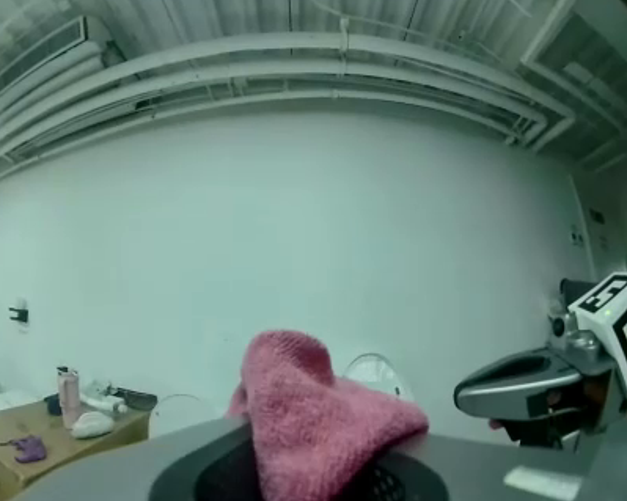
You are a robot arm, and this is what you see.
The surface at (272, 170) lies at a distance from the surface at (429, 272) of about 1.06 m.
Checking the surface at (181, 296) against the surface at (150, 148), the farther from the camera turns out to be the surface at (150, 148).
Relative to the camera, the surface at (137, 242) sits at a depth of 1.23 m.
Looking through the camera, the surface at (429, 272) is about 1.26 m away.
A string stretched from the surface at (150, 148) to the surface at (181, 296) would measure 1.13 m.
